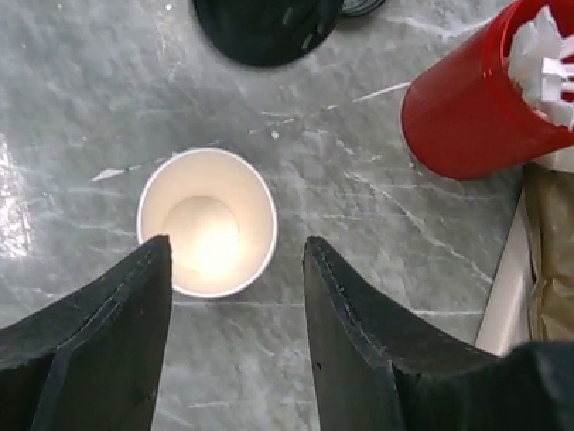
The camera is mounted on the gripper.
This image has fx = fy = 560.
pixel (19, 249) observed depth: 42cm
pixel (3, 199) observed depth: 42cm
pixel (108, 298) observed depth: 10cm
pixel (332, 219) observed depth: 47cm
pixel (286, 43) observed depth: 30cm
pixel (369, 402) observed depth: 7cm
